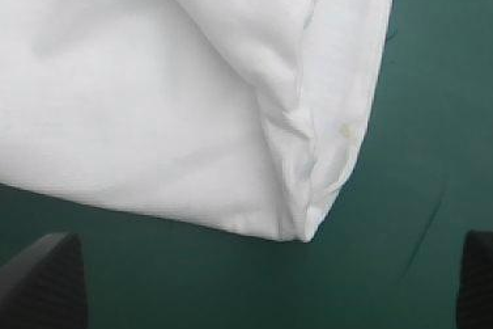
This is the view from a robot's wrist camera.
How far is the white cloth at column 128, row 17 beyond where the jaws currently end, along the gripper axis? Give it in centimetres. Answer in JSON.
=> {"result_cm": 15.2}
Does the end effector need a leftward or rightward shift to align with the white cloth? Answer in JSON.
=> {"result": "left"}
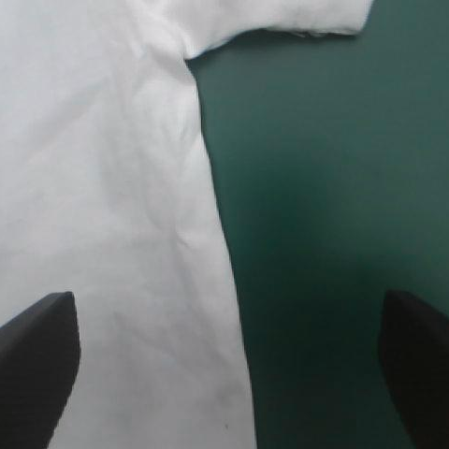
How far is the sleeve beyond where the jaws currently end, along the gripper axis? Give it in centimetres. Answer in JSON.
=> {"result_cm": 5.9}
Does the end effector need a leftward or rightward shift to align with the T-shirt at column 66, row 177? Answer in JSON.
=> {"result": "left"}
